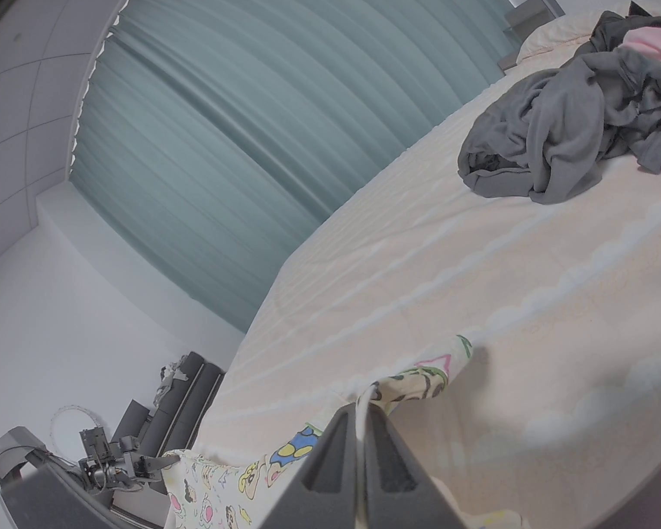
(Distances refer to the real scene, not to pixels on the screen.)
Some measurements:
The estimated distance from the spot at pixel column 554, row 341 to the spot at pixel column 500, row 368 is 0.036 m.
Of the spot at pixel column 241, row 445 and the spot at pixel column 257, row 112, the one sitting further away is the spot at pixel column 257, row 112.
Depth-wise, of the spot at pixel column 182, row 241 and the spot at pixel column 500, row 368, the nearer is the spot at pixel column 500, row 368.
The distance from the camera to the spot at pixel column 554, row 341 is 0.084 m.
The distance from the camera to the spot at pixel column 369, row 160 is 1.220 m.
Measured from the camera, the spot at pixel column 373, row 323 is 0.239 m away.
